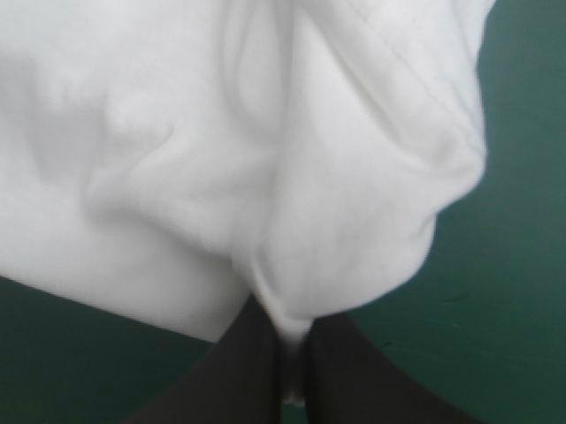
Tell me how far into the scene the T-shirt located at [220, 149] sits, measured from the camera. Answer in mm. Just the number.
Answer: 144
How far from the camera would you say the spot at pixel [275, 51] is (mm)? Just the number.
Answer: 138
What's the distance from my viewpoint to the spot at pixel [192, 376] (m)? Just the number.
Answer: 0.073
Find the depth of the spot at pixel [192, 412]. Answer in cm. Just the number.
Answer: 6.2
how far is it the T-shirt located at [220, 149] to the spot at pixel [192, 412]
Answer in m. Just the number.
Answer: 0.094
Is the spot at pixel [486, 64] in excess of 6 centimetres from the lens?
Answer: Yes
